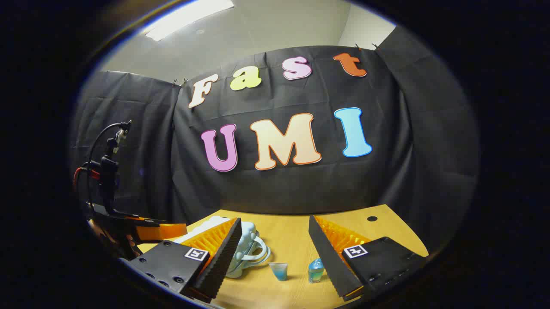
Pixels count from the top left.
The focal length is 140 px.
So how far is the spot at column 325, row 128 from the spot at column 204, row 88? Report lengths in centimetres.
99.4 cm
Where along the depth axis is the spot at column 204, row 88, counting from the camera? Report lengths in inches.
34.3 in
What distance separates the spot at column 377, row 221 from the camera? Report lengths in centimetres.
45.6 cm
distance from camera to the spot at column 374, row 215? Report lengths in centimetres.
52.0 cm
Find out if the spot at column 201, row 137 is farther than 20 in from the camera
yes
